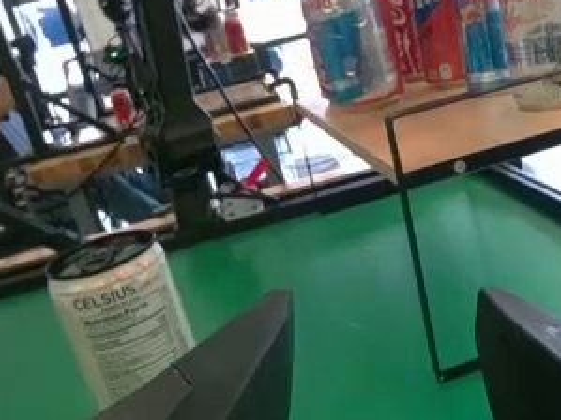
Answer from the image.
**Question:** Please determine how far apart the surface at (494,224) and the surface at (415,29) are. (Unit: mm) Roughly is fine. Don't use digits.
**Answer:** Two hundred twenty-five millimetres.

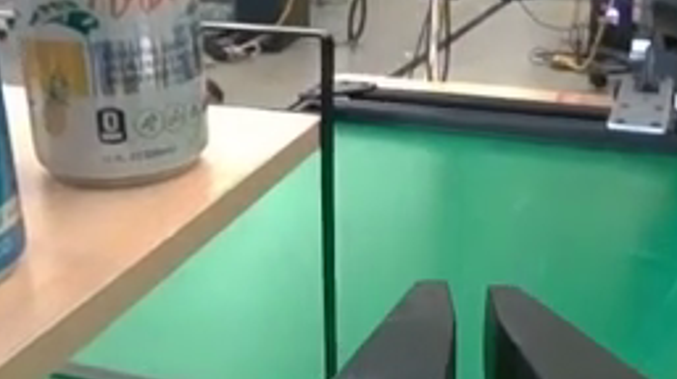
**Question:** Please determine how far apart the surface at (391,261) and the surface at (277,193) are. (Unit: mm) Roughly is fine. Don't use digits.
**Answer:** One hundred thirty-eight millimetres.

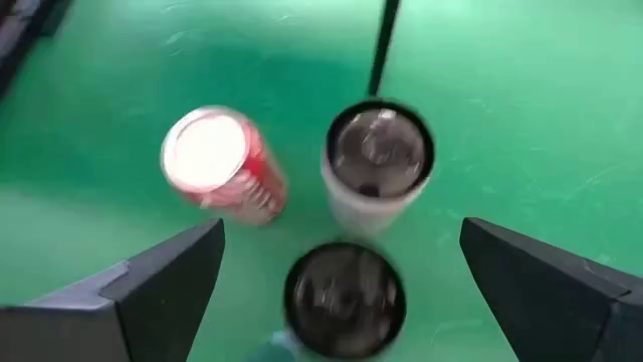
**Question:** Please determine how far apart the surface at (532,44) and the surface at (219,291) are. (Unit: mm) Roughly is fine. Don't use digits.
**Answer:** Four hundred twenty-four millimetres.

